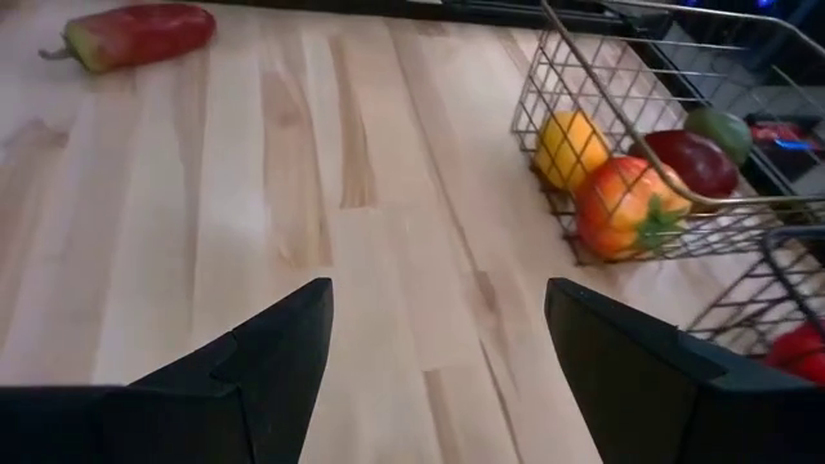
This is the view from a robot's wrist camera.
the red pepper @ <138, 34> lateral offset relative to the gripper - 23.8 centimeters to the left
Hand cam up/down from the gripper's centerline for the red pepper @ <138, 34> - up
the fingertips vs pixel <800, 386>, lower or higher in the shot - higher
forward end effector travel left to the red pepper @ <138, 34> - 28.5 centimeters
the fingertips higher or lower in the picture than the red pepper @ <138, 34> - lower
